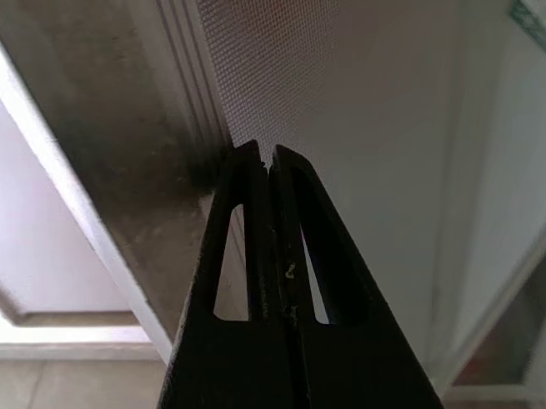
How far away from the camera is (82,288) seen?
139.6 cm

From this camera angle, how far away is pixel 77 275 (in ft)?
4.430

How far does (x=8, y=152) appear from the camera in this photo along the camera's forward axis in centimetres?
104.1

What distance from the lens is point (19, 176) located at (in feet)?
3.589

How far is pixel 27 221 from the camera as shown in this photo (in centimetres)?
120.3

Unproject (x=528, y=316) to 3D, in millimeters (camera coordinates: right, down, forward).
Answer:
(439, 192, 996)

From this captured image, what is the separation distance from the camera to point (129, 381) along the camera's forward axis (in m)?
1.543

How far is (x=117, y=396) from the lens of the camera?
1521 mm

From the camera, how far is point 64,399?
1.533 metres

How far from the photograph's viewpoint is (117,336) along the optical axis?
1.501 m
